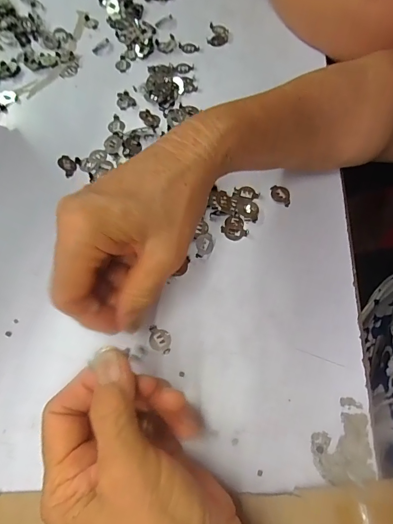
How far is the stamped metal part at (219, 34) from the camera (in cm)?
41.8
